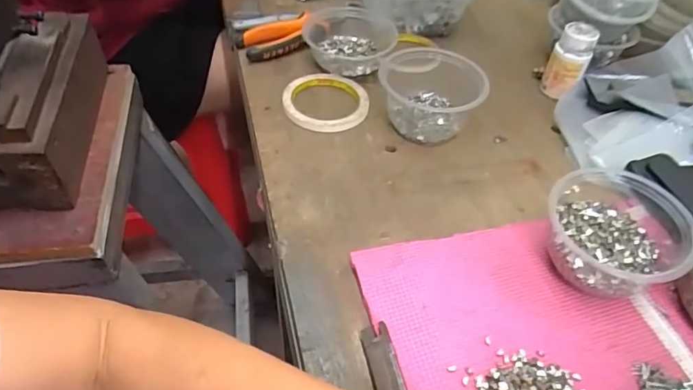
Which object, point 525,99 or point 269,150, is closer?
point 269,150

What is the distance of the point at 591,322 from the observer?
389 mm

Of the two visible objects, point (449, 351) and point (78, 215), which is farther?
point (78, 215)

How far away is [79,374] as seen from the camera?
28.6 cm

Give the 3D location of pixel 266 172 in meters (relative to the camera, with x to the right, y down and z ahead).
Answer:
(-0.079, -0.022, 0.497)

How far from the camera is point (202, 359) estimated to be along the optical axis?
298mm

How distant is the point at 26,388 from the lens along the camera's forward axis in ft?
0.857

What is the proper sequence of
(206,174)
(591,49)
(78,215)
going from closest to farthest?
(78,215) → (591,49) → (206,174)

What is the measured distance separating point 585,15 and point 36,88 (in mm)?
592

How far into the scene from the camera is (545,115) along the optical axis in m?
0.598

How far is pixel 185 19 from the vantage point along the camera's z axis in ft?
2.951

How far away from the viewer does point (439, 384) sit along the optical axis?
1.151 ft

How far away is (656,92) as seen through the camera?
56.0 cm

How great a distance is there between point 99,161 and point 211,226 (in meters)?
0.391

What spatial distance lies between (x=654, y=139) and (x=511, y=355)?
0.346m

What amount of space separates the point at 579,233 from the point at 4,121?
501mm

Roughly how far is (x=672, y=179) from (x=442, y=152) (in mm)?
235

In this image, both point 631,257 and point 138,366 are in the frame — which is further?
point 631,257

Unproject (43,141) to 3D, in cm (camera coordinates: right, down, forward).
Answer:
(-26.8, -4.7, 45.5)

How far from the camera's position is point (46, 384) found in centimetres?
27.1

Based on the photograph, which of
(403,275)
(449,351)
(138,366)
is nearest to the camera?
(138,366)

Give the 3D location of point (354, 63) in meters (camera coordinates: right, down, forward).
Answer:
(0.010, -0.155, 0.592)

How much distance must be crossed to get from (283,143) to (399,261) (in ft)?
0.617
